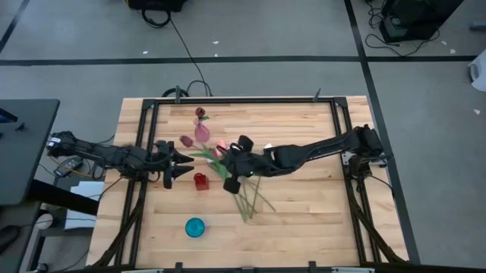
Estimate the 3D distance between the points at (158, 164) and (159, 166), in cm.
1.6
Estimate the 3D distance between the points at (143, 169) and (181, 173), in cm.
12.3
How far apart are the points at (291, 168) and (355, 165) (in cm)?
37.2
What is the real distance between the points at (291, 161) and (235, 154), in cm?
16.9
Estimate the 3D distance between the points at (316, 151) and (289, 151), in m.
0.071
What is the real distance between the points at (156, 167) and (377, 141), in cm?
69.3
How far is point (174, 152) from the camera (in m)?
0.886
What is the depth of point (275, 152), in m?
0.691
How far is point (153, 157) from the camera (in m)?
0.832
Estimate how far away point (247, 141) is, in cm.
79.5
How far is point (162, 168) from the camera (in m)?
0.830
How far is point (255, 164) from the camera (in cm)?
63.8
